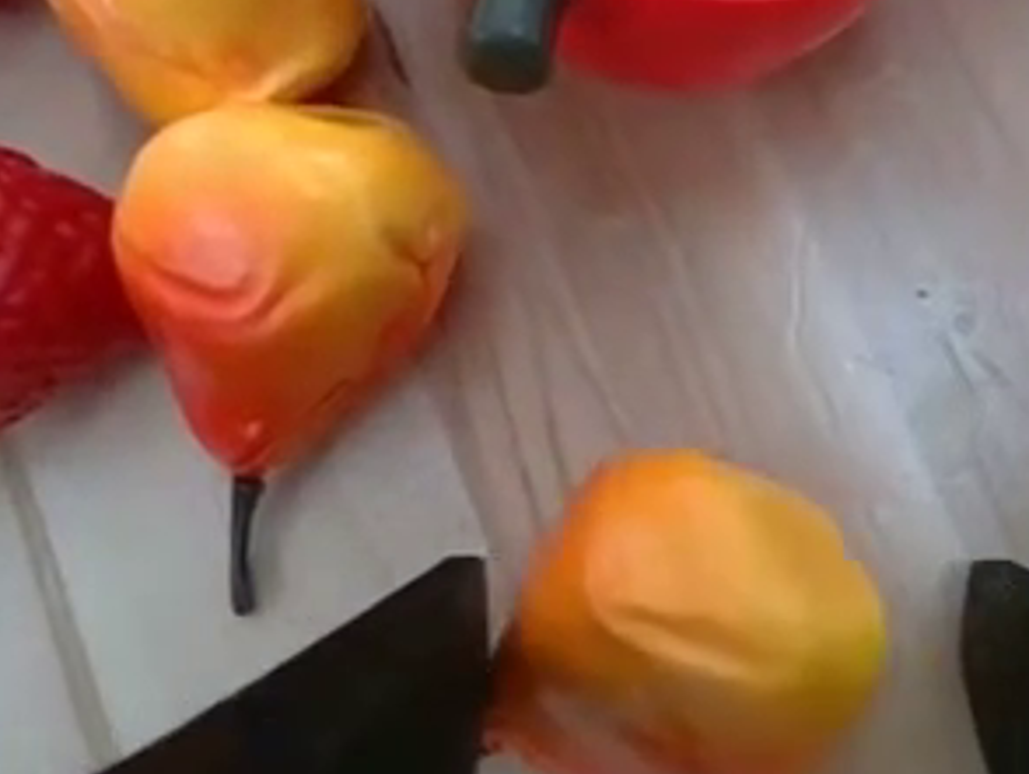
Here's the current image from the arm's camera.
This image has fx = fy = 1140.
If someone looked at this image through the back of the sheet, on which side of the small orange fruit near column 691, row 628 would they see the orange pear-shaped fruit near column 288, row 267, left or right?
right

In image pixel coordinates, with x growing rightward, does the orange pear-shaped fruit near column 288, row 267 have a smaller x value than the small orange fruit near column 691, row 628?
yes

